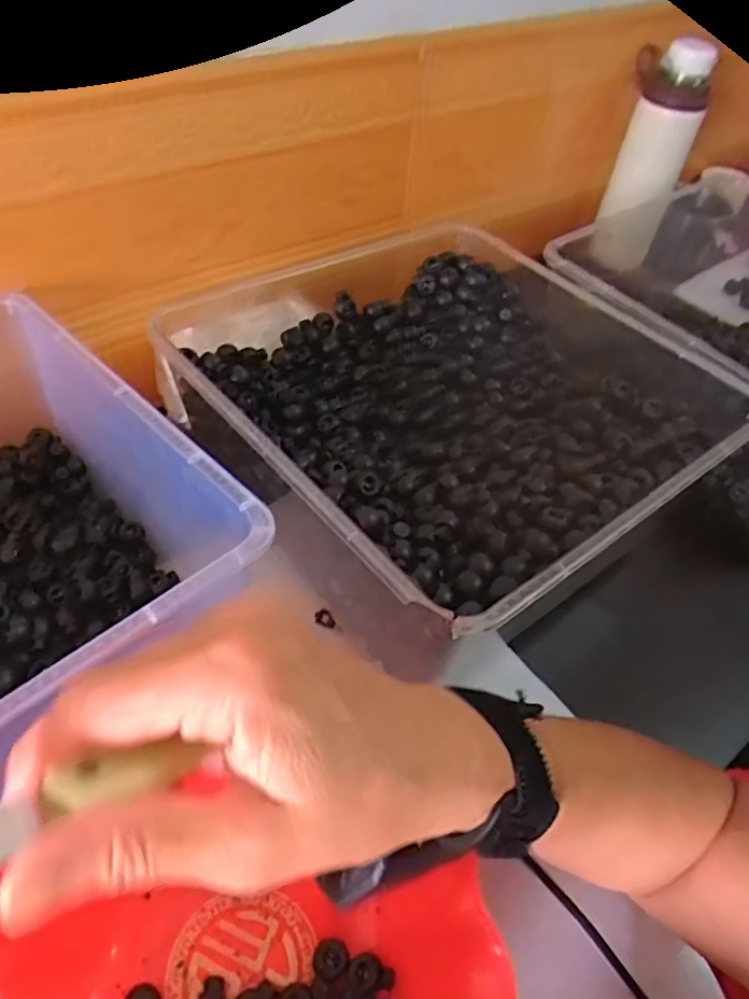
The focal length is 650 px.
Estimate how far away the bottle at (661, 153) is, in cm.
69.1
